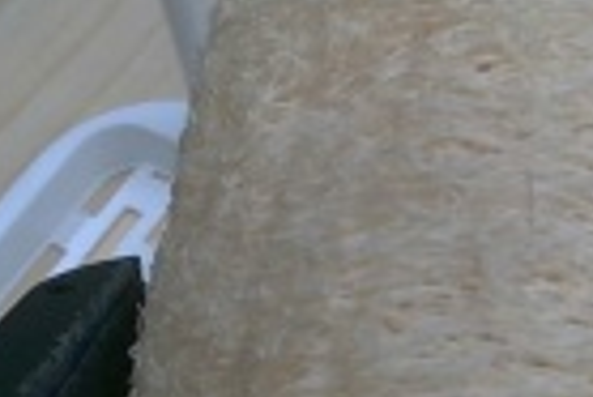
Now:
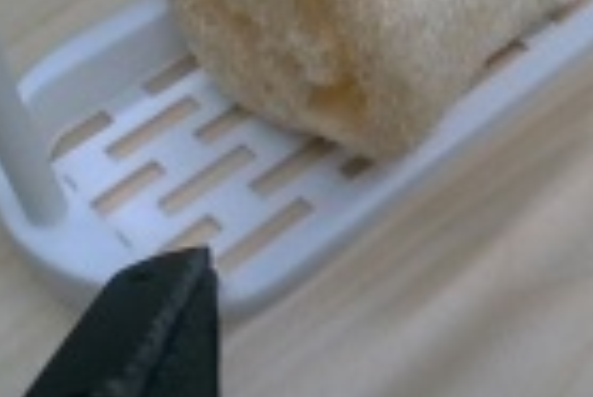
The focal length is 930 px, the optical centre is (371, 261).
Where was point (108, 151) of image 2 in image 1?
out of view
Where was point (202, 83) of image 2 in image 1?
out of view
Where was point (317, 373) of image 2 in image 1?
out of view
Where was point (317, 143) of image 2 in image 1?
out of view
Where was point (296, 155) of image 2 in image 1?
out of view
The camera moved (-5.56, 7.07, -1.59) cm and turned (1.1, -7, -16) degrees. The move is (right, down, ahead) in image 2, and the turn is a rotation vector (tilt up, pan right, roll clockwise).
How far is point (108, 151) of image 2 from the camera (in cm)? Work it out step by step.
In image 1: out of view, so can't triangulate
Estimated depth ≈ 19.0 cm
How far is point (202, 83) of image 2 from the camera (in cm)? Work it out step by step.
In image 1: out of view, so can't triangulate
Estimated depth ≈ 19.9 cm
